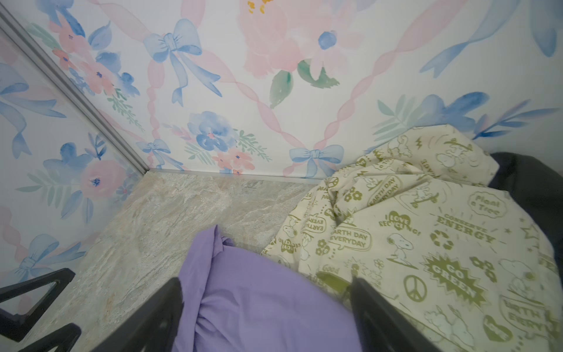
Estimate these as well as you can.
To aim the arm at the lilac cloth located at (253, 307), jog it 23 millimeters left and 290 millimeters down.
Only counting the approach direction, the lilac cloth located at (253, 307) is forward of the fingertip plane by 170 millimeters.
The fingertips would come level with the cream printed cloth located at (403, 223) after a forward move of 206 millimeters.
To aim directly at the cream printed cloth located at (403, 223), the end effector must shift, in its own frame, down.
